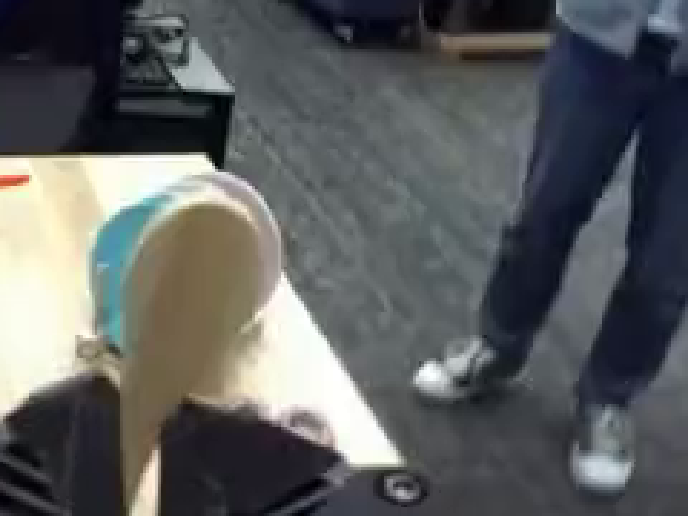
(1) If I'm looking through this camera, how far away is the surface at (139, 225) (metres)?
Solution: 0.698 metres or so.
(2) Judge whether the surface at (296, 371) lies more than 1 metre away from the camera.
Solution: no
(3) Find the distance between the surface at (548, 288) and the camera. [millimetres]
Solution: 2120 millimetres from the camera.
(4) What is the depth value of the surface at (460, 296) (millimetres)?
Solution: 2526 millimetres from the camera.
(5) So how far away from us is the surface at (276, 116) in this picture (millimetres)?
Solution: It's roughly 3237 millimetres from the lens.
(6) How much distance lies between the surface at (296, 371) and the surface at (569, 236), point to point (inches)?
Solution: About 54.0 inches, straight-line.
